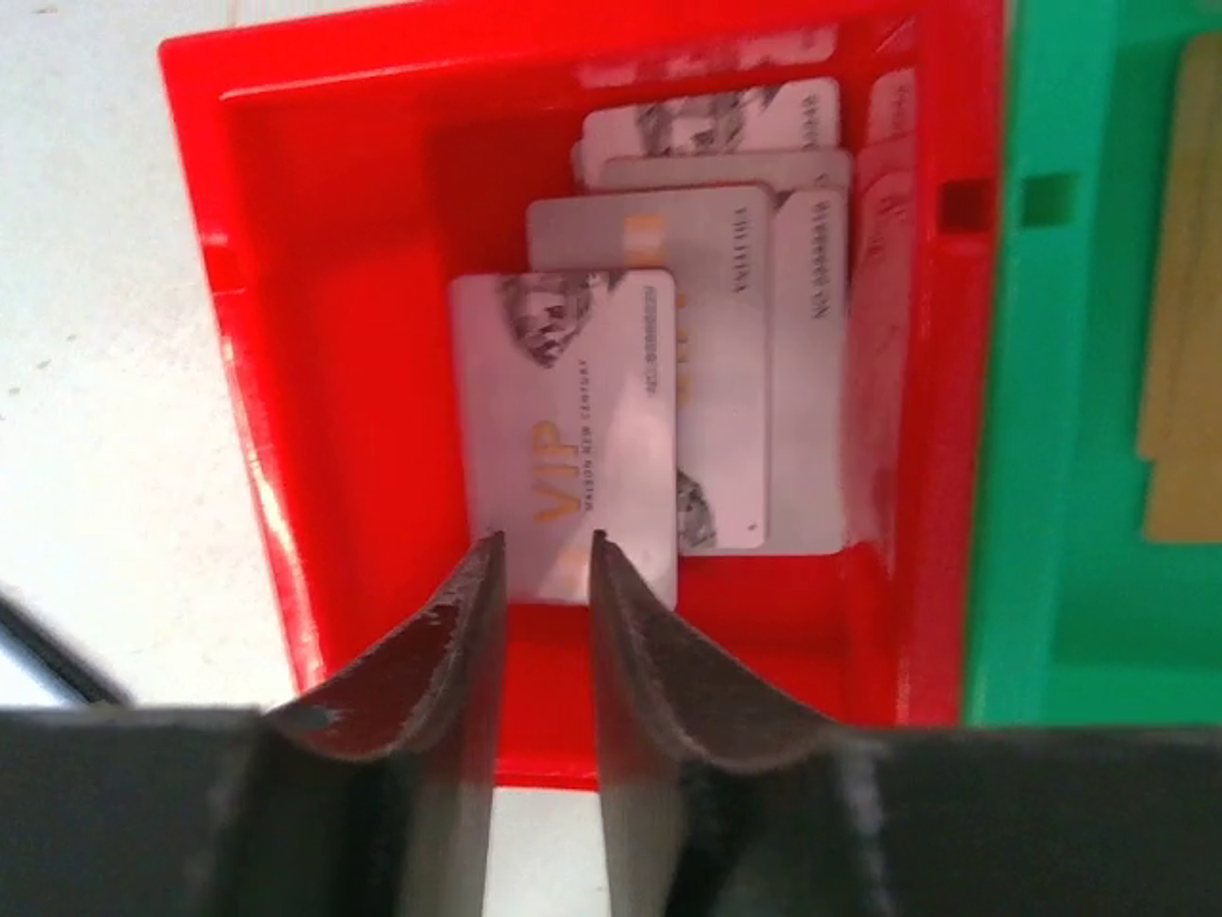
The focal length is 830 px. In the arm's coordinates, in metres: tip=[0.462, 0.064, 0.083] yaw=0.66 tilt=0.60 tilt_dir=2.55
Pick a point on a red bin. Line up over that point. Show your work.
Red bin: pixel (312, 381)
Where the gripper would land: (596, 452)
Offset right in the image ≈ -0.043 m
Offset up in the image ≈ 0.030 m
Image right, in the arm's axes = (cos(yaw), sin(yaw)) = (cos(0.66), sin(0.66)) = (0.790, 0.613)
Image up, in the arm's axes = (-sin(yaw), cos(yaw)) = (-0.613, 0.790)
Move = offset right × image right + offset up × image up = -0.043 × (0.790, 0.613) + 0.030 × (-0.613, 0.790) = (-0.052, -0.003) m
Goal = tip + move = (0.462, 0.064) + (-0.052, -0.003) = (0.410, 0.061) m
Distance to move = √((-0.052)² + (-0.003)²) = 0.052 m
Lined up before moving (within 0.02 m)? 0.052 ≥ 0.02, so no
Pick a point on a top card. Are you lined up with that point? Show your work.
Top card: pixel (569, 421)
Where the gripper would land: (596, 452)
Offset right in the image ≈ -0.007 m
Offset up in the image ≈ 0.008 m
Image right, in the arm's axes = (cos(yaw), sin(yaw)) = (cos(0.66), sin(0.66)) = (0.790, 0.613)
Image up, in the arm's axes = (-sin(yaw), cos(yaw)) = (-0.613, 0.790)
Move = offset right × image right + offset up × image up = -0.007 × (0.790, 0.613) + 0.008 × (-0.613, 0.790) = (-0.010, 0.002) m
Goal = tip + move = (0.462, 0.064) + (-0.010, 0.002) = (0.452, 0.066) m
Distance to move = √((-0.010)² + 0.002²) = 0.010 m
Lined up (within 0.02 m)? 0.010 < 0.02, so yes
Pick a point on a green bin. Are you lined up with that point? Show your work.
Green bin: pixel (1037, 381)
Where the gripper would land: (596, 452)
Offset right in the image ≈ 0.072 m
Offset up in the image ≈ 0.039 m
Image right, in the arm's axes = (cos(yaw), sin(yaw)) = (cos(0.66), sin(0.66)) = (0.790, 0.613)
Image up, in the arm's axes = (-sin(yaw), cos(yaw)) = (-0.613, 0.790)
Move = offset right × image right + offset up × image up = 0.072 × (0.790, 0.613) + 0.039 × (-0.613, 0.790) = (0.033, 0.075) m
Goal = tip + move = (0.462, 0.064) + (0.033, 0.075) = (0.495, 0.139) m
Distance to move = √(0.033² + 0.075²) = 0.082 m
Lined up (within 0.02 m)? 0.082 ≥ 0.02, so no
